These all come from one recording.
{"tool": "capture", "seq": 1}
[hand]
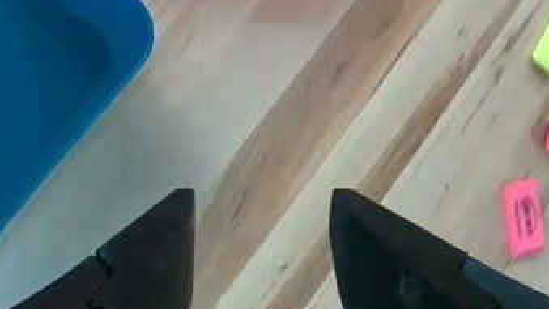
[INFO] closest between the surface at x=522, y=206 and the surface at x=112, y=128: The surface at x=112, y=128.
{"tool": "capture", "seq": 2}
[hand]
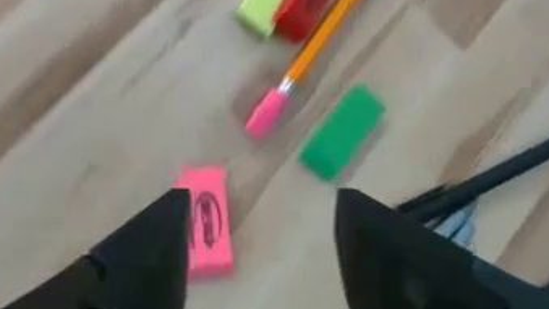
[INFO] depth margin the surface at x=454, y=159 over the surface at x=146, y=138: 5.4 cm.
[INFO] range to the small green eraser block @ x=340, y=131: 26.6 cm.
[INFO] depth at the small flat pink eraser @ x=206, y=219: 24.1 cm.
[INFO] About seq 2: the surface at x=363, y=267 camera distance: 9.3 cm.
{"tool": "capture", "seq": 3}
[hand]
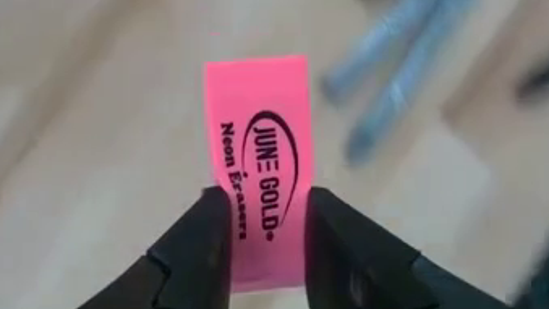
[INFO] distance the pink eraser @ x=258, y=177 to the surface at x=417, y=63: 13.4 cm.
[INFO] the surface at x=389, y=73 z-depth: 21.3 cm.
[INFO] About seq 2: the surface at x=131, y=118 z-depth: 23.6 cm.
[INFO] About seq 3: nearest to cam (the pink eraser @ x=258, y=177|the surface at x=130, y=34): The pink eraser @ x=258, y=177.
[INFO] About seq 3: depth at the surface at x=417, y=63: 21.2 cm.
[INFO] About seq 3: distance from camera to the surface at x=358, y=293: 7.2 cm.
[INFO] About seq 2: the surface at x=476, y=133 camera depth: 29.7 cm.
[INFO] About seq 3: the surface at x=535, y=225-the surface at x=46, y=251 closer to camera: The surface at x=46, y=251.
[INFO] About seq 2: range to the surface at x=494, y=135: 30.1 cm.
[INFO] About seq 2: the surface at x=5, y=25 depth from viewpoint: 21.9 cm.
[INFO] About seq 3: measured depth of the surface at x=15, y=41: 16.3 cm.
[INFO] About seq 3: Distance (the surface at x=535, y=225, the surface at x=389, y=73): 10.9 cm.
